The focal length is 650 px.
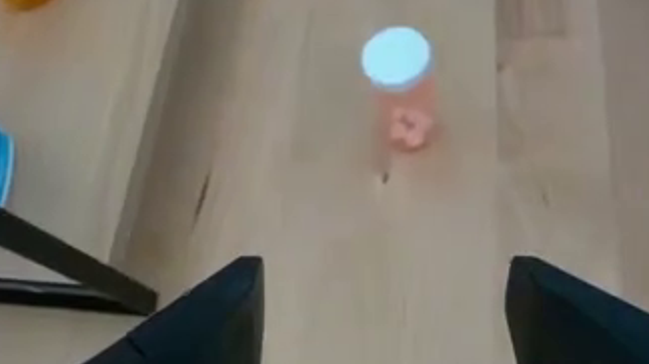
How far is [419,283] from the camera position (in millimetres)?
273

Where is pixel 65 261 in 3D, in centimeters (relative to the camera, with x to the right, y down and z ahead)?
(-9.1, 2.8, 22.7)

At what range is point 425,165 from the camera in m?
0.295

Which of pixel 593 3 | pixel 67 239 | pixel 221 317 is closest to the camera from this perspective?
pixel 221 317

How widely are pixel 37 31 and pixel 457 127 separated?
0.210 metres

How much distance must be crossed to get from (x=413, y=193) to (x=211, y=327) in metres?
0.219

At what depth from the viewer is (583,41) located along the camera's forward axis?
305 millimetres

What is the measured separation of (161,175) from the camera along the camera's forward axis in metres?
0.323

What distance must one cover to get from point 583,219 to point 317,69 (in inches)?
5.74

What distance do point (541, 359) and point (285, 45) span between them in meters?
0.272

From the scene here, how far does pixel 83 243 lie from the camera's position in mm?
262

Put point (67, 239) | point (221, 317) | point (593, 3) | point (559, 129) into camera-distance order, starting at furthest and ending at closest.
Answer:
point (593, 3) > point (559, 129) > point (67, 239) > point (221, 317)

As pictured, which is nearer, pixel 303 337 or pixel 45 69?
pixel 303 337

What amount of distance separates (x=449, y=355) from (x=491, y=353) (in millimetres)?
16

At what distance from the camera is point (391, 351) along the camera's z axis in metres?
0.264

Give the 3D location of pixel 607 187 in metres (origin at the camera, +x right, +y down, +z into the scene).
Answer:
(0.120, 0.002, 0.274)

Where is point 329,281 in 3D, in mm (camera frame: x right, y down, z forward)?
(2, 43, 282)

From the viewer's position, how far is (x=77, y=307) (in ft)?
0.981

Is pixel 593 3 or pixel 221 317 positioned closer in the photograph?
pixel 221 317

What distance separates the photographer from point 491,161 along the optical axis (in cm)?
28.9

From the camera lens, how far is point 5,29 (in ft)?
1.061
